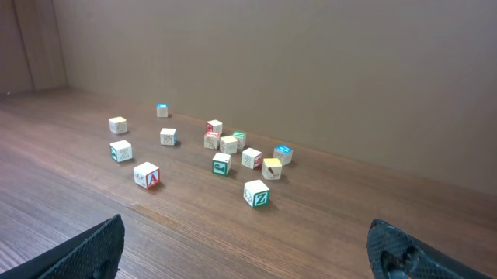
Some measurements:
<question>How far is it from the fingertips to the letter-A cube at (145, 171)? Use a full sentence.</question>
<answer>From the end effector fingertips to the letter-A cube at (145, 171) it is 14.2 inches.</answer>
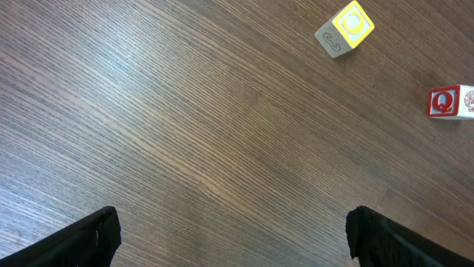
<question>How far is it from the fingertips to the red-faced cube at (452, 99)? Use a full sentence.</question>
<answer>From the end effector fingertips to the red-faced cube at (452, 99) it is 10.0 inches.</answer>
